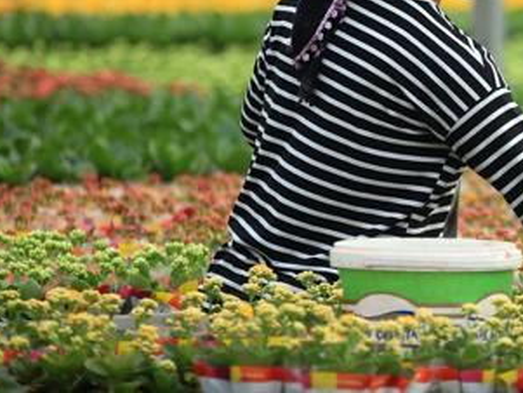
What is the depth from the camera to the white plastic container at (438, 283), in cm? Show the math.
Opposite edges: (330, 261), (522, 261)
Actual size parallel to the image plane: about 36.0 cm
Apparent size = 522 - 330 = 192 px
Focal length: about 4690 px
Distance = focal length * actual size / apparent size = 4690 * 36.0 / 192 = 879.4 cm
